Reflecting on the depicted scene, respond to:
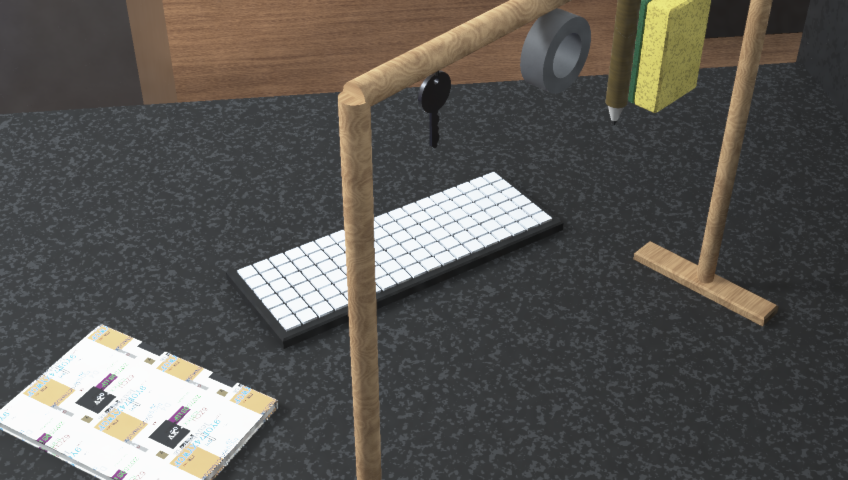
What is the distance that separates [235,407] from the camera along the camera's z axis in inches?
41.17

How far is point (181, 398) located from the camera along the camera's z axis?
1.055m

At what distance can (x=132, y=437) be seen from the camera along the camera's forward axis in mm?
1016

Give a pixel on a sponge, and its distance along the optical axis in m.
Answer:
(667, 51), 0.904 m

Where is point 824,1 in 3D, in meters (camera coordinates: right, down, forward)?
(0.539, -0.321, 1.510)

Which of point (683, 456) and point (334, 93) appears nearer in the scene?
point (683, 456)

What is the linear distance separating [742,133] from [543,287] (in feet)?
0.872

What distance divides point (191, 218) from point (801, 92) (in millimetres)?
835

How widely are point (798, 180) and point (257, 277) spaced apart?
0.664m

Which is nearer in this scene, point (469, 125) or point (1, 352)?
point (1, 352)

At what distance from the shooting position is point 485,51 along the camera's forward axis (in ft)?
9.769

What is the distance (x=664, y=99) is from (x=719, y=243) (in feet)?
0.896

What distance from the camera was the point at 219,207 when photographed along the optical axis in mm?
1314

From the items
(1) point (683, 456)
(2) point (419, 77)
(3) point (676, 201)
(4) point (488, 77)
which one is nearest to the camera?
(2) point (419, 77)

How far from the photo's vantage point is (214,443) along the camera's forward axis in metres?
1.011

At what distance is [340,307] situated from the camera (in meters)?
1.151

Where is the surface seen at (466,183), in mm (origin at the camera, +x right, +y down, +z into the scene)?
(50, -67, 1325)

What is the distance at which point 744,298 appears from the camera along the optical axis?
117.0 centimetres
